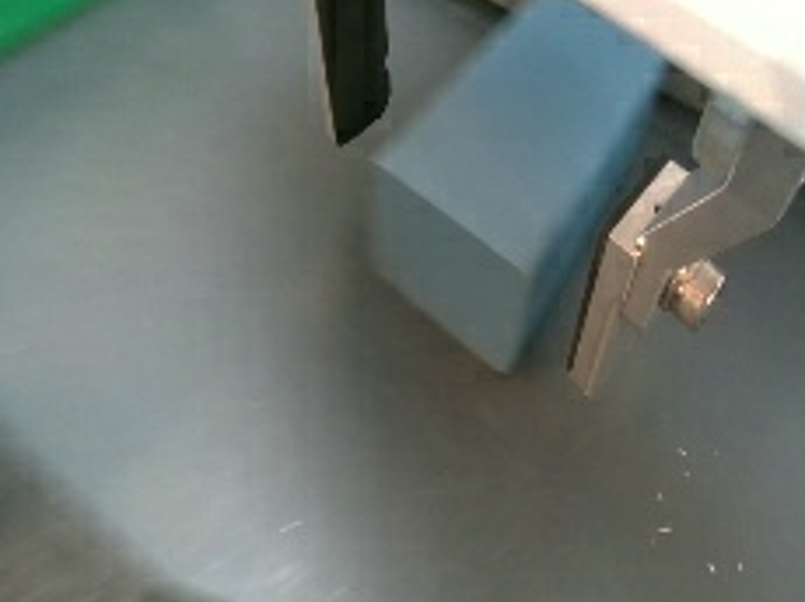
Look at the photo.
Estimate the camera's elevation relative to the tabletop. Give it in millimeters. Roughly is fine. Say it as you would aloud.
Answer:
one hundred twenty-eight millimetres
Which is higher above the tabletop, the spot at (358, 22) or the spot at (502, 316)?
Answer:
the spot at (358, 22)
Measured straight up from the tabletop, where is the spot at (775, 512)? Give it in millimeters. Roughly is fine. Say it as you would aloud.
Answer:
zero millimetres
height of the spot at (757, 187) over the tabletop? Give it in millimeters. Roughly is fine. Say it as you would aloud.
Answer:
seventy-five millimetres
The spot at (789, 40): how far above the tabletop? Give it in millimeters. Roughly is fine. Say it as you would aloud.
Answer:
ninety-seven millimetres
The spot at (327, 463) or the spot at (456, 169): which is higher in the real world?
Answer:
the spot at (456, 169)
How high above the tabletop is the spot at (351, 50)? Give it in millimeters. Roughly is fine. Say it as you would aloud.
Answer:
forty-five millimetres
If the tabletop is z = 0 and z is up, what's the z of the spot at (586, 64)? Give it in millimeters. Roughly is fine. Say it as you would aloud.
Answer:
thirty-one millimetres
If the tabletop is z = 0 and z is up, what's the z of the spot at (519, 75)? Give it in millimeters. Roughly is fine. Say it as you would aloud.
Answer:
thirty-one millimetres
